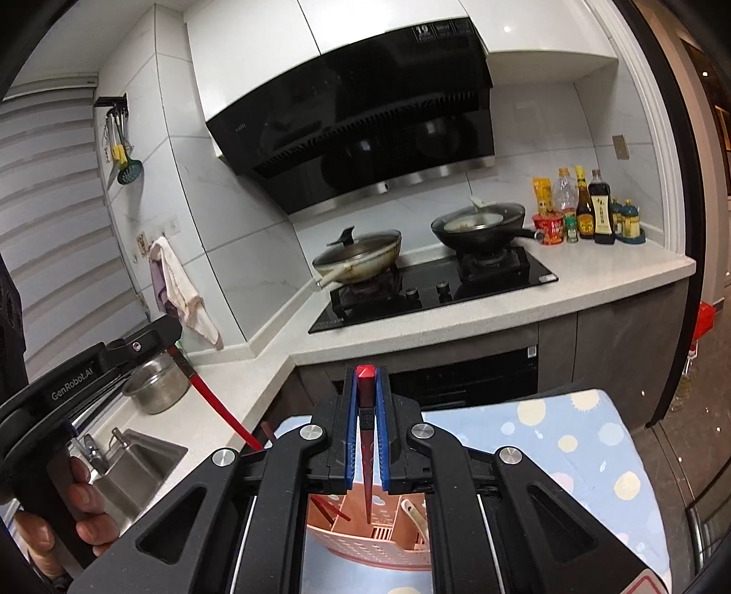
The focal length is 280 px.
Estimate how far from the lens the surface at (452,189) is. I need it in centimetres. 104 centimetres
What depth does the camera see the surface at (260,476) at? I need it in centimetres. 6 centimetres
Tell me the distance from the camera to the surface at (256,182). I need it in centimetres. 100 centimetres
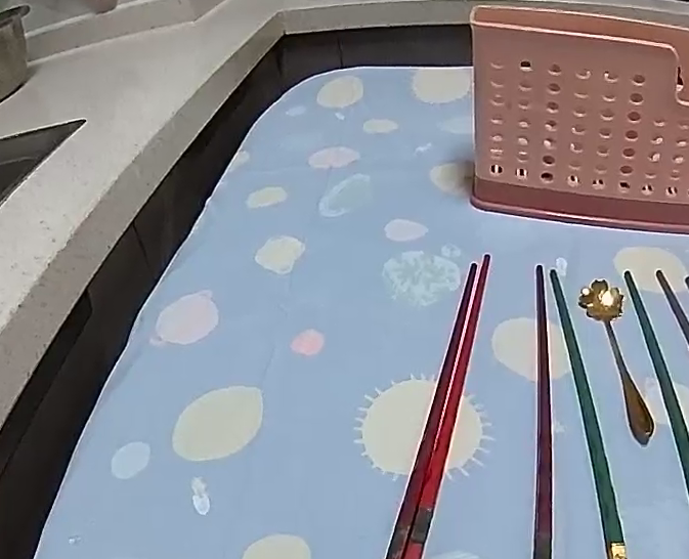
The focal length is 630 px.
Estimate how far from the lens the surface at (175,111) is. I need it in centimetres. 56 centimetres
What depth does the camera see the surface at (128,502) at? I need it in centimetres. 29 centimetres
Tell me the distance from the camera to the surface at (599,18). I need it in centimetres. 41 centimetres
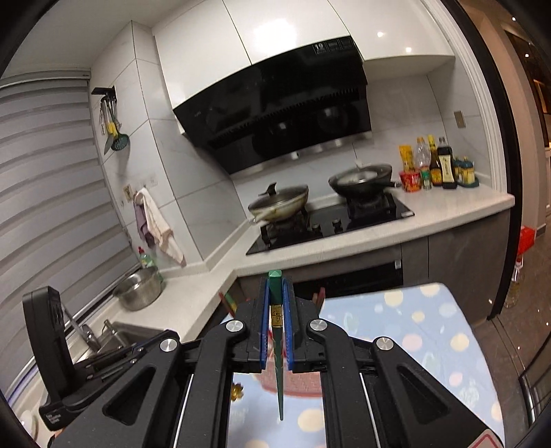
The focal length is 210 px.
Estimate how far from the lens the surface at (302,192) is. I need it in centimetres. 100 centimetres
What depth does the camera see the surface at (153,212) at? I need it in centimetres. 85 centimetres
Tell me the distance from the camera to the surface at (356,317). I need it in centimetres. 48 centimetres
